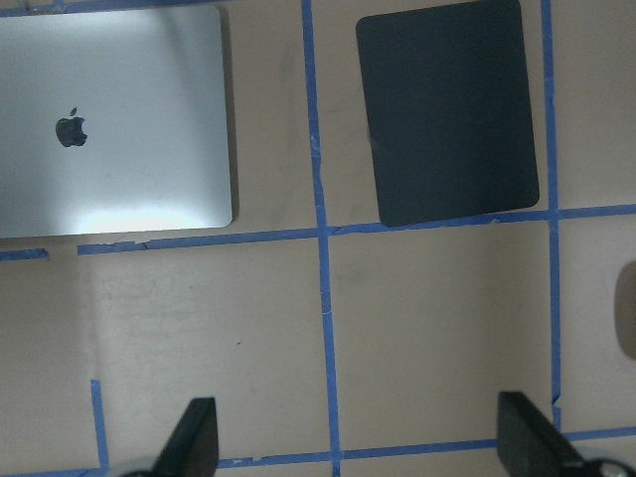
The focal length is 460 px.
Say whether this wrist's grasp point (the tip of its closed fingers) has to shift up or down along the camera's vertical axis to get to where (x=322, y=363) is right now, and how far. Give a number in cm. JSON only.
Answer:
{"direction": "down", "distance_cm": 7.4}

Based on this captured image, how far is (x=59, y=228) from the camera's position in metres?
0.458

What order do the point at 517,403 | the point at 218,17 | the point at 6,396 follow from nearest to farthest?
the point at 517,403
the point at 218,17
the point at 6,396

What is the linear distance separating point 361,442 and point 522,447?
39.7cm

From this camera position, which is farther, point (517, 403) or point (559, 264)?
point (559, 264)

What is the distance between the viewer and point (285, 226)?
1.536ft

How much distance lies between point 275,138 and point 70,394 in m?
0.341

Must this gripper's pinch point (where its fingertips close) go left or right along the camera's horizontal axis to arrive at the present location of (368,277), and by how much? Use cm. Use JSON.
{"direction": "right", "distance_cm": 3.5}

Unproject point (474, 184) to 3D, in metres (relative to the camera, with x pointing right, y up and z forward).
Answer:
(0.153, 0.052, 0.467)

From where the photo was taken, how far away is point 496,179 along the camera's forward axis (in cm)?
46.7

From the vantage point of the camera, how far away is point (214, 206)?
0.459m

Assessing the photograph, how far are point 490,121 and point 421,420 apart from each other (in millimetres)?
320

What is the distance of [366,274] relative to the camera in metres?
0.474

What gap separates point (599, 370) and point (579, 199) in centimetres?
18.5

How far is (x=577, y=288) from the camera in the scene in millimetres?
480

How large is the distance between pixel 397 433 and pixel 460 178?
27.7cm

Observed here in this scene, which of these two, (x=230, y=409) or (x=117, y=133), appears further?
(x=230, y=409)

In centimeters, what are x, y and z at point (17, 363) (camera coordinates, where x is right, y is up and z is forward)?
(-31.8, -13.3, 47.4)

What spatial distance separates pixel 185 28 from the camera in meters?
0.446

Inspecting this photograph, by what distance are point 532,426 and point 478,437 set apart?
1.376ft

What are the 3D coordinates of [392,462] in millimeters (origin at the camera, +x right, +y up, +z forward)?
(73, -244, 492)

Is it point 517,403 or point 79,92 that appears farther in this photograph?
point 79,92

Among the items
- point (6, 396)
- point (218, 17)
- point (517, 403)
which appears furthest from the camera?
point (6, 396)

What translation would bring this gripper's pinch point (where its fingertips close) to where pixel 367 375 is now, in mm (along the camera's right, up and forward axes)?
(35, -87, 324)

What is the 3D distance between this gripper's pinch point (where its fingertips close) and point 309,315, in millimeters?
319

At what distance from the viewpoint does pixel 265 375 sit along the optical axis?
481 mm

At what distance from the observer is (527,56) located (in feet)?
1.503
